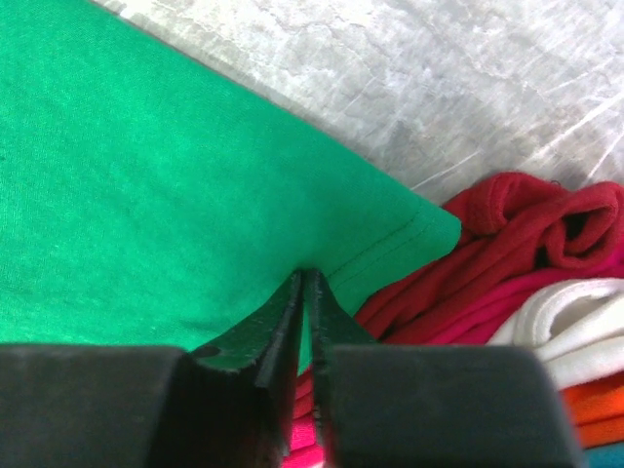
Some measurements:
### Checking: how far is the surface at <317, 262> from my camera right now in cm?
14.5

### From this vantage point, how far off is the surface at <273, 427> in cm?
6.6

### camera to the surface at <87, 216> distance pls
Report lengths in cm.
12.2

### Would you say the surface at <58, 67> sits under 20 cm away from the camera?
yep

